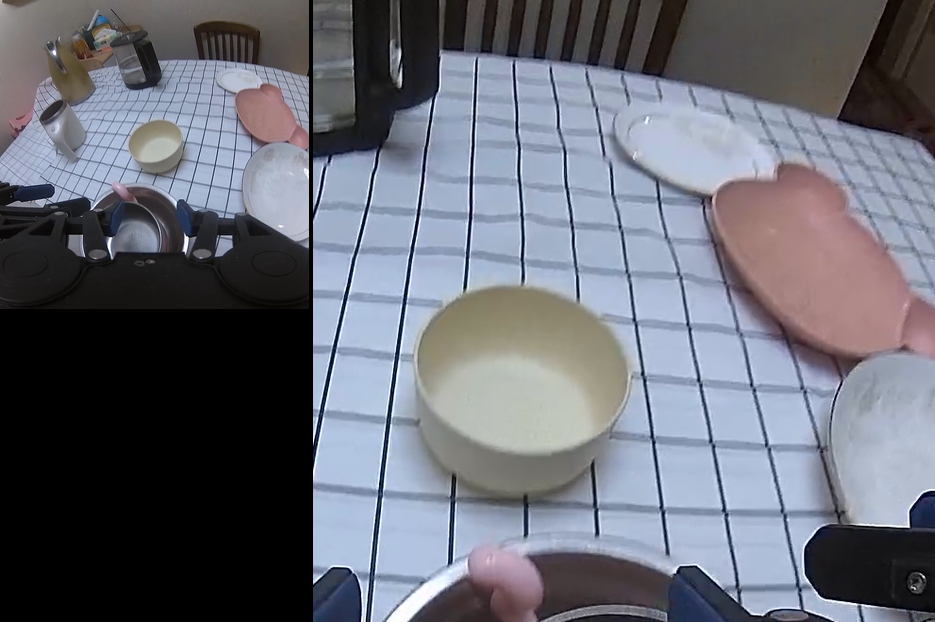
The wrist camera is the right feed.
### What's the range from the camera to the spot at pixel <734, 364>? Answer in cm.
Estimated at 46.4 cm.

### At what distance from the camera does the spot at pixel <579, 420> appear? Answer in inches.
Roughly 15.5 in from the viewpoint.

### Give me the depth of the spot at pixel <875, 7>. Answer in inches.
I'd say 52.3 in.

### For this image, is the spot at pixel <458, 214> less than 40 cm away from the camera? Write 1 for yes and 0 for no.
0

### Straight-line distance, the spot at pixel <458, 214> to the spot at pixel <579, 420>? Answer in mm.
193 mm

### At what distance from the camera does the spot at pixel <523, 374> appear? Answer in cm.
It's about 40.8 cm away.

